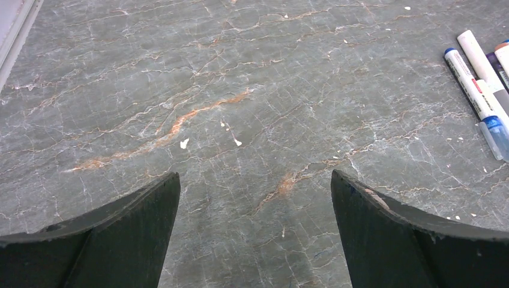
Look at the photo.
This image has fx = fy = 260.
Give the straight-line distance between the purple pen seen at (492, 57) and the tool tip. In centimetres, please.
30.3

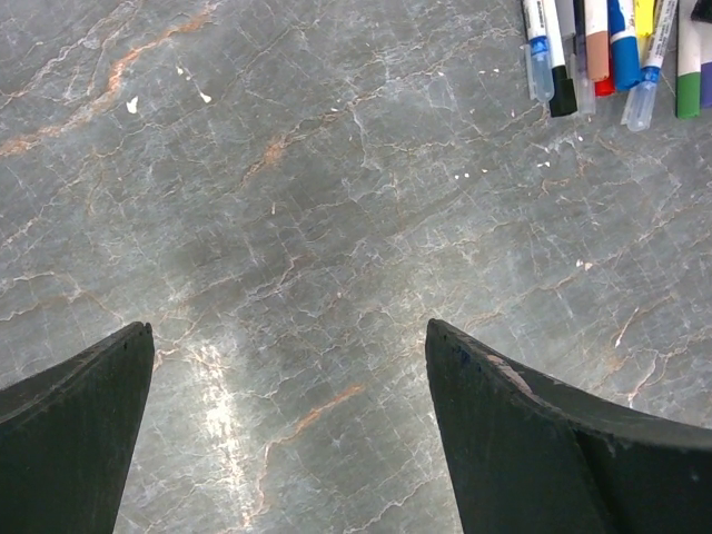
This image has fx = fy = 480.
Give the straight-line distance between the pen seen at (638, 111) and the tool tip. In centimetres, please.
32.2

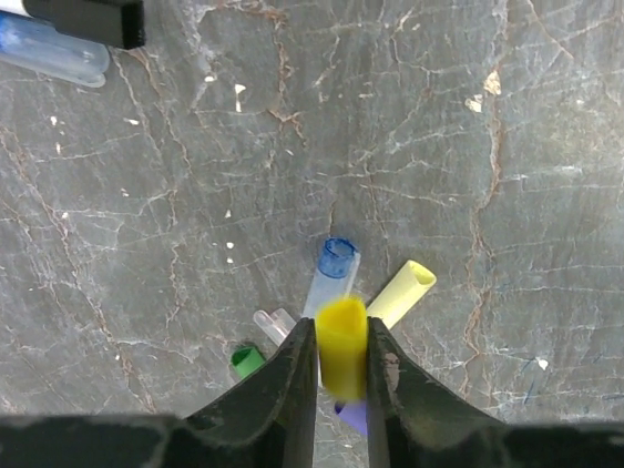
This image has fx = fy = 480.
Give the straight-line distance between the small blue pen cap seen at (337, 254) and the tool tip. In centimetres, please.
3.2

